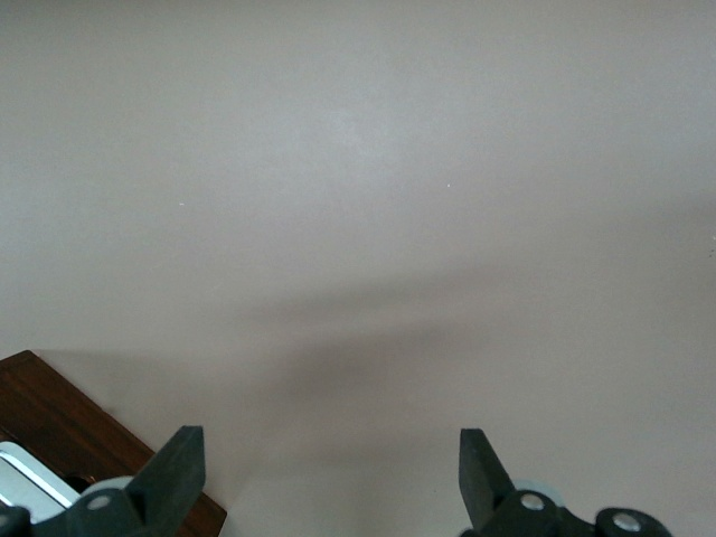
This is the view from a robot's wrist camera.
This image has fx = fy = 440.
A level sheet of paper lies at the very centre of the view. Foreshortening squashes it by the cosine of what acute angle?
11°

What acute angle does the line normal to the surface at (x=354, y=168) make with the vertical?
0°

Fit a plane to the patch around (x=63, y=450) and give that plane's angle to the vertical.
1°

